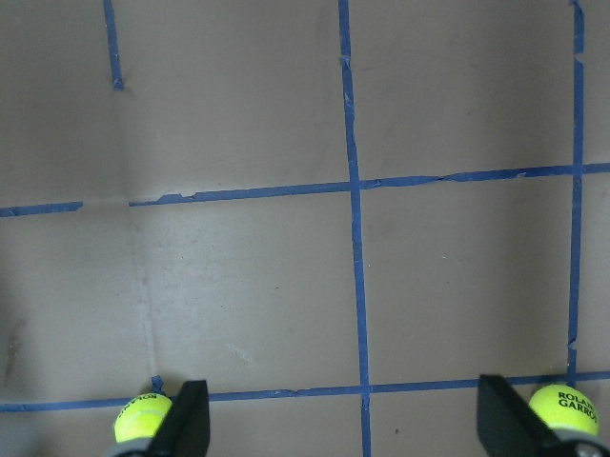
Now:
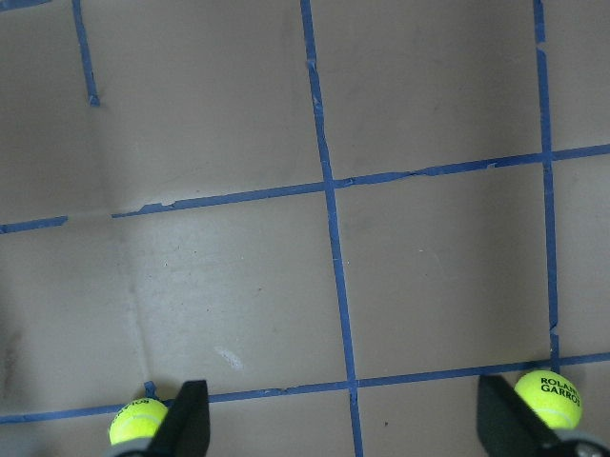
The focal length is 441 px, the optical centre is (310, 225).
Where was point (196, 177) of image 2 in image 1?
[219, 169]
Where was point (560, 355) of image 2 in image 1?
[577, 370]
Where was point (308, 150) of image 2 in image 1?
[336, 149]
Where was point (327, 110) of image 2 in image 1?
[358, 109]
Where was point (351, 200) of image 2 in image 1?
[376, 202]
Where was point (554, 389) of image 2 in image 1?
[572, 405]
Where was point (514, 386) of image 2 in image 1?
[529, 399]
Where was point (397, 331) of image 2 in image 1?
[415, 338]
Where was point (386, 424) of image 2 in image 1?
[397, 431]
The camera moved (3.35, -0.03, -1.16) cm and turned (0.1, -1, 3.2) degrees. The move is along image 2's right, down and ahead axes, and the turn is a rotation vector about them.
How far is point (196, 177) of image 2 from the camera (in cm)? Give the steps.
In image 1: (219, 169)
Lens distortion: small
Without the rotation = (219, 169) rotated by (-0.1, 1, -3.2) degrees = (224, 175)
Parallax in x = 224 - 196 = 28 px
Pixels from centre = 224 - 310 = -86 px
Depth = (focal length * move right - pixels from centre * move ahead) / parallax = (441 * 3.35 - (-86) * (-1.16)) / 28 = (1477.35 - 99.76) / 28 = 1377.59 / 28 = 49.2 cm
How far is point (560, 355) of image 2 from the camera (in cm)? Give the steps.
In image 1: (577, 370)
Lens distortion: small
Without the rotation = (577, 370) rotated by (-0.1, 1, -3.2) degrees = (596, 357)
Parallax in x = 596 - 560 = 36 px
Pixels from centre = 596 - 310 = 286 px
Depth = (focal length * move right - pixels from centre * move ahead) / parallax = (441 * 3.35 - 286 * (-1.16)) / 36 = (1477.35 - (-331.76)) / 36 = 1809.11 / 36 = 50.3 cm
